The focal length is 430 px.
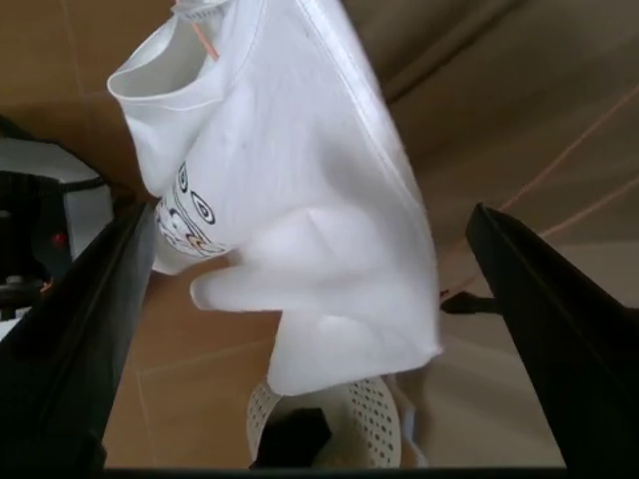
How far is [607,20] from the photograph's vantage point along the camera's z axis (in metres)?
0.605

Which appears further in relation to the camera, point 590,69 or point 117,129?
point 117,129

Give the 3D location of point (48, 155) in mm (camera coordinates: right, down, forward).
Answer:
(-599, -188, 896)

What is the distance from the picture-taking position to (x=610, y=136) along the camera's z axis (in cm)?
65.8

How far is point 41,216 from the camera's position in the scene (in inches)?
35.82

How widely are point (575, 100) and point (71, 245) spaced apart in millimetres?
1000

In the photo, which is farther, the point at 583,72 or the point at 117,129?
the point at 117,129

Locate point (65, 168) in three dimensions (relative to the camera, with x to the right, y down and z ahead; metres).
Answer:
(-0.564, -0.159, 0.906)

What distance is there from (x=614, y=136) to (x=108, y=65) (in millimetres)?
1170

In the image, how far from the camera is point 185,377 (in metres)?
1.276

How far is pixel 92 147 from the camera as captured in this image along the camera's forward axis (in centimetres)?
112.2

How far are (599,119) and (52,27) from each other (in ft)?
4.183

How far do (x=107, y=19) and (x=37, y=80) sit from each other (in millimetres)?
257

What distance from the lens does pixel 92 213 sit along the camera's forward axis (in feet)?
3.056

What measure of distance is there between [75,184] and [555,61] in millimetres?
948

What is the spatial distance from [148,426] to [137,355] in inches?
8.52

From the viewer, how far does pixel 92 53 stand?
112.6 centimetres

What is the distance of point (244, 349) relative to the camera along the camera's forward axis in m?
1.334

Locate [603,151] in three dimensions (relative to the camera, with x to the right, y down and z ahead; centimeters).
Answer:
(42.0, -13.2, 67.5)

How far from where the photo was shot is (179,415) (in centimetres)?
126.9
